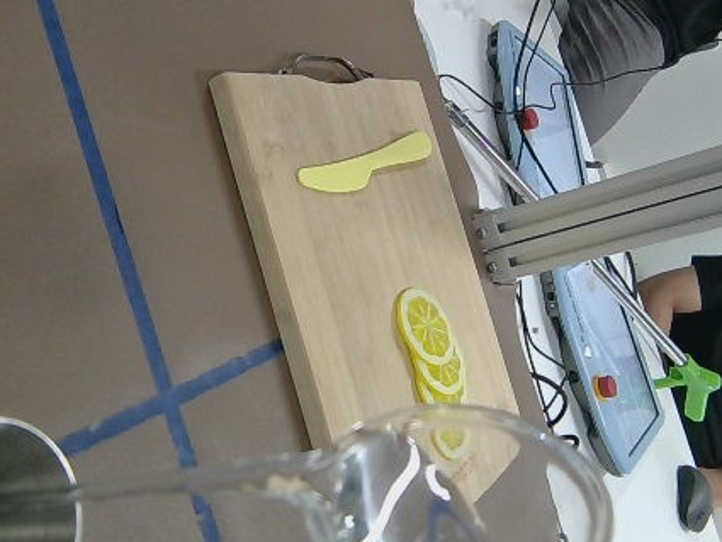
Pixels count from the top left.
Are the camera and the surface at (393, 335) separated by more than 10 in? Write 1 for yes and 0 for no.

1

In this picture, how far from the camera is the surface at (432, 321)? In inches, please. A rough figure will do. Digits only.

23

For this image, determine the depth of the surface at (383, 17). In inches, please. A rough figure will do. Digits only.

27

Of the surface at (345, 471) and the surface at (216, 342), which has the smaller depth?

surface at (345, 471)

distance from camera to the surface at (155, 541)? In inches, please. A rough figure will do. Digits only.

15

